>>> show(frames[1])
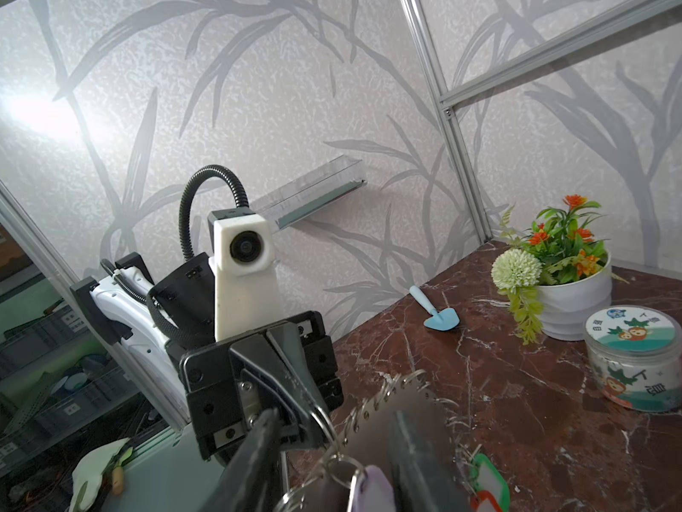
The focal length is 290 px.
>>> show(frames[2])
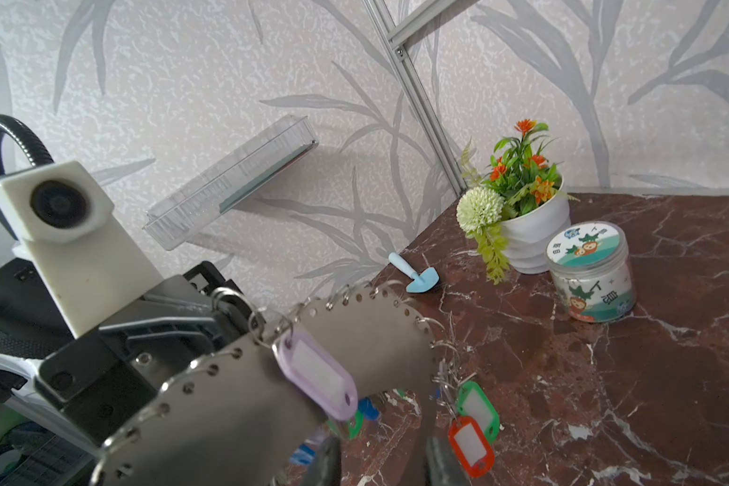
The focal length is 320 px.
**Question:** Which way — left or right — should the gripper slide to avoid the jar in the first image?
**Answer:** left

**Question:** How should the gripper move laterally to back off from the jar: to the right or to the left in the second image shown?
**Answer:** left

